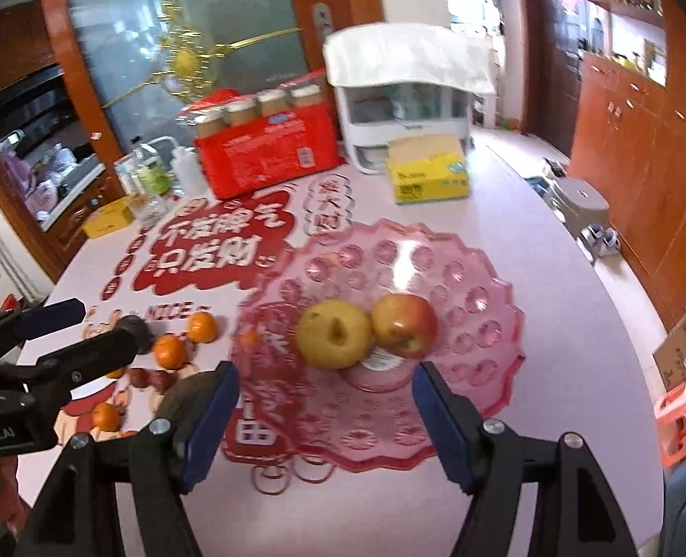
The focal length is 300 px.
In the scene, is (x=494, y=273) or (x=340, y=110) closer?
(x=494, y=273)

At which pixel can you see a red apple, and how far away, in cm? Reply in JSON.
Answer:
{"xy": [404, 325], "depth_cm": 26.8}

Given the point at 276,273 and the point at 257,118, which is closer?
the point at 276,273

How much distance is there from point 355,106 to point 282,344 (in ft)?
1.387

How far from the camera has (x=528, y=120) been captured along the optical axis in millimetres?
2337

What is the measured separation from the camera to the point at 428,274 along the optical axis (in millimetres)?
339

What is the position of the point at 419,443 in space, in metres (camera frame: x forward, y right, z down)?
(0.194, 0.059, 0.122)

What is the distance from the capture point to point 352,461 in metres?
0.179

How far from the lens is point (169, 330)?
37.5cm

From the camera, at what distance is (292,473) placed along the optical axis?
236 mm

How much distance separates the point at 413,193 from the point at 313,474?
42.7 centimetres

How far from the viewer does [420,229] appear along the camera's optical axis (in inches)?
13.48

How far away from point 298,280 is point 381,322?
115 millimetres

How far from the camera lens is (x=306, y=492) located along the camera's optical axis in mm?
221

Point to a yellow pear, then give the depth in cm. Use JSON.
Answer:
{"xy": [335, 334], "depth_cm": 27.6}

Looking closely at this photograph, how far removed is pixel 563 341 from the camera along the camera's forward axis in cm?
28.2

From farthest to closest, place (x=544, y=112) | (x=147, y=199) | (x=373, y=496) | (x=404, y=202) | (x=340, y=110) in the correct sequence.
(x=544, y=112), (x=147, y=199), (x=340, y=110), (x=404, y=202), (x=373, y=496)

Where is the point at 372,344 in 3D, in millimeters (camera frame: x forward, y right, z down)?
(288, 29, 64)

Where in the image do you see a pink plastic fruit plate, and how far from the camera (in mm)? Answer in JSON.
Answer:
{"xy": [482, 292], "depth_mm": 288}

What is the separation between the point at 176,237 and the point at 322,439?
51.2cm
